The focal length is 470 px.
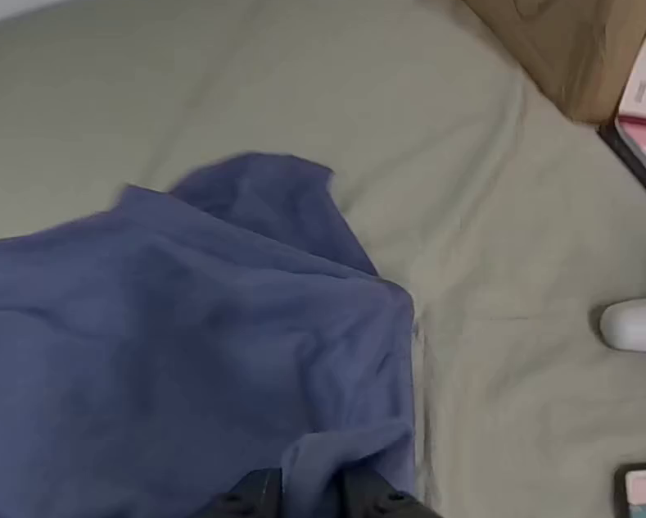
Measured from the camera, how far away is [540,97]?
0.446 m

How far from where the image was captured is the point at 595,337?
263 millimetres

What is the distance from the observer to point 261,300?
256 mm

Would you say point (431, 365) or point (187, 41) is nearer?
point (431, 365)

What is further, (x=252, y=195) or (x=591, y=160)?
(x=591, y=160)

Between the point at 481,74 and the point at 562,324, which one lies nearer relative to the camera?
the point at 562,324

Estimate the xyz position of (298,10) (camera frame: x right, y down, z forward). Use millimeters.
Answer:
(-31, -344, 586)

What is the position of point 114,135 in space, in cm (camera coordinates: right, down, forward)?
(-19.4, -11.8, 39.8)

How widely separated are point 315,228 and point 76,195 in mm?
205

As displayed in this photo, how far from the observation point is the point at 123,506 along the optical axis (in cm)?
19.6

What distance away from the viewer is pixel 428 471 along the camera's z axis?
0.214 meters

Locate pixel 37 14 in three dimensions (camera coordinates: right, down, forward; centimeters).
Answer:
(-53.7, -47.6, 70.1)

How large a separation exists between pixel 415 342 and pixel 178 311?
13.8cm

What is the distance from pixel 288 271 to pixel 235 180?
3.92 inches

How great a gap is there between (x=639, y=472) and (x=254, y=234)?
0.890 ft

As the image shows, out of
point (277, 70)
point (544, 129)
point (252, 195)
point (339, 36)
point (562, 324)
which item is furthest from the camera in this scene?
point (339, 36)

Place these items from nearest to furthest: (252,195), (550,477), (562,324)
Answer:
(550,477)
(562,324)
(252,195)

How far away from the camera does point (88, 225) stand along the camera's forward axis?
0.296m

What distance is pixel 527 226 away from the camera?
32.2 cm

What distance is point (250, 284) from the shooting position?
0.855 feet

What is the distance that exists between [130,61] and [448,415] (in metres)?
0.518

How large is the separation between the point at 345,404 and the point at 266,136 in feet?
0.820

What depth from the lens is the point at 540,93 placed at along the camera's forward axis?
0.451 meters
